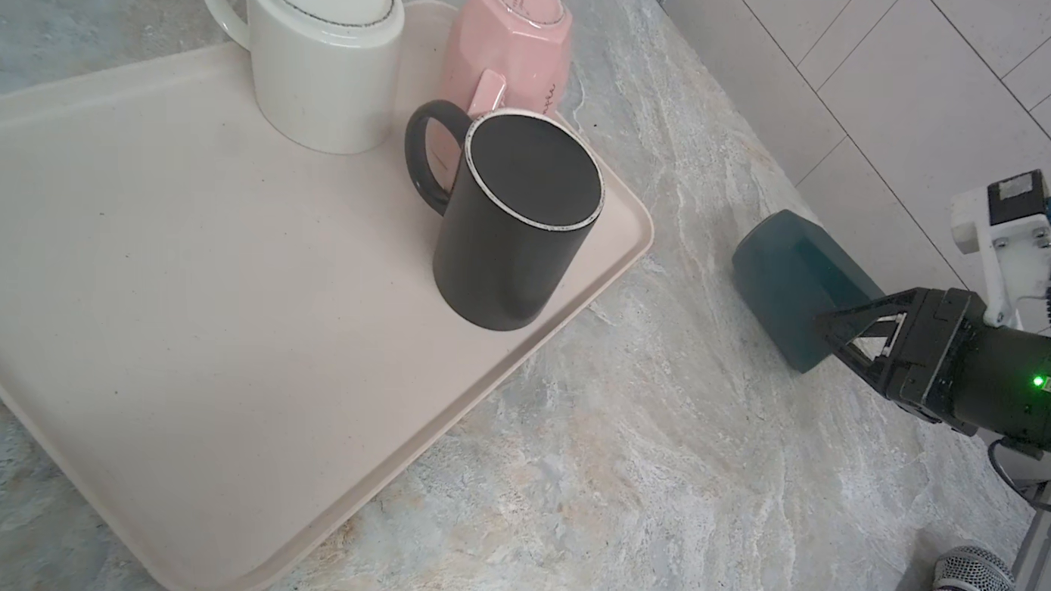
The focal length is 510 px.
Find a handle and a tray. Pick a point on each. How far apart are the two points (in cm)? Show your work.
Handle: at (443, 111), depth: about 28.1 cm
Tray: at (171, 275), depth: about 26.3 cm
Offset in the image plane: about 16.2 cm
Depth offset = 28.1 - 26.3 = 1.8 cm
Distance = sqrt(offset in the image plane^2 + depth offset^2) = sqrt(16.2^2 + 1.8^2) = 16.3 cm
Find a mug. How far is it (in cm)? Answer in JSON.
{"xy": [317, 35], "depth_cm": 27.0}
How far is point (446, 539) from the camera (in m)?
0.268
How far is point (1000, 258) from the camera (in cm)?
29.5
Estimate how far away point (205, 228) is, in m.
0.280
